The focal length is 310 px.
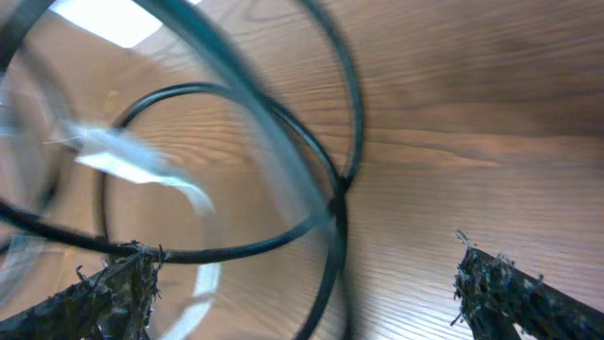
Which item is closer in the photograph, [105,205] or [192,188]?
[192,188]

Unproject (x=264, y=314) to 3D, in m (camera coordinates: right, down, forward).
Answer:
(-0.037, 0.159, 0.330)

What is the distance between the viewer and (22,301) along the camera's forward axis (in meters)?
0.772

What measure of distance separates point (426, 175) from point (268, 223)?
0.607 ft

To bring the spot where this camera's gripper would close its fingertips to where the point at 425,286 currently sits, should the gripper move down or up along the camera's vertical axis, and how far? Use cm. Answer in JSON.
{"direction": "down", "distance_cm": 5.5}

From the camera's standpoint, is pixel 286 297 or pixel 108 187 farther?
pixel 108 187

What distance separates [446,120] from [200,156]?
0.369m

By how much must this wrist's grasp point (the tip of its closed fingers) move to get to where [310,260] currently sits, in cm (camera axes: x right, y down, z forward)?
(1.2, 5.7, 21.2)

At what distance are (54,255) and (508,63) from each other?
105.0 centimetres

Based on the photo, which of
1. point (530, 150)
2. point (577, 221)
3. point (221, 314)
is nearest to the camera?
point (577, 221)

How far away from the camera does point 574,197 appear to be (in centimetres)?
18.7

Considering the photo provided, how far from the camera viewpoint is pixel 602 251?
175 millimetres

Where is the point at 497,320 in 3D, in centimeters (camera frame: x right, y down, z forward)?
(4.8, 3.7, 7.3)

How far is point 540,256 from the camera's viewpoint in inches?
7.54

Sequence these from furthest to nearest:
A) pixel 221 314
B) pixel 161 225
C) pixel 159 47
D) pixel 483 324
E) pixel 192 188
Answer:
1. pixel 159 47
2. pixel 161 225
3. pixel 192 188
4. pixel 221 314
5. pixel 483 324

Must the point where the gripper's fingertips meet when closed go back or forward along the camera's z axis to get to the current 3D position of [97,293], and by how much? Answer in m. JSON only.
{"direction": "back", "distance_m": 0.022}

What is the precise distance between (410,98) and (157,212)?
0.471 m

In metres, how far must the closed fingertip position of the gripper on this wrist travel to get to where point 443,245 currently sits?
0.175

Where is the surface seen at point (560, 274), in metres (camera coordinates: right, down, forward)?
(0.158, 0.064, 0.184)

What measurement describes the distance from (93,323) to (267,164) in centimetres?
31.2

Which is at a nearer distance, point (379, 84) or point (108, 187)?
point (379, 84)

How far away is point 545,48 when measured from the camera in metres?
0.214

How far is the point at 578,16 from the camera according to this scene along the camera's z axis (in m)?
0.206

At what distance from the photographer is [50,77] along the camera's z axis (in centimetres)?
78.8

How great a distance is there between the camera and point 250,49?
466mm

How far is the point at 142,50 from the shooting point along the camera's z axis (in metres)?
0.809

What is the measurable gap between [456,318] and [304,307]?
0.457ft
